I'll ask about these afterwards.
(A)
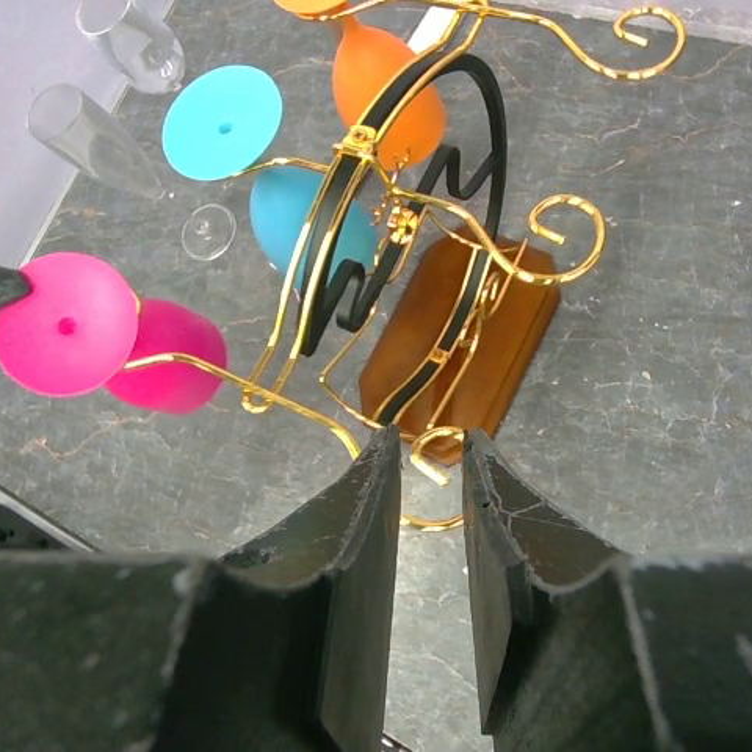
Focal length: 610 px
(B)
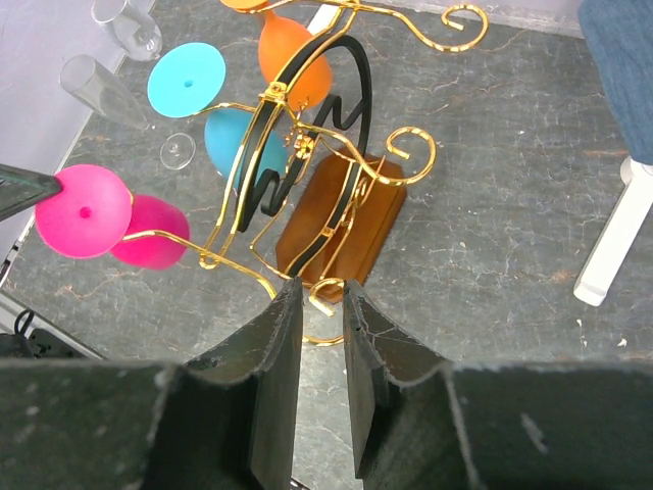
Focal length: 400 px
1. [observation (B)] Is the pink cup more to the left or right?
Left.
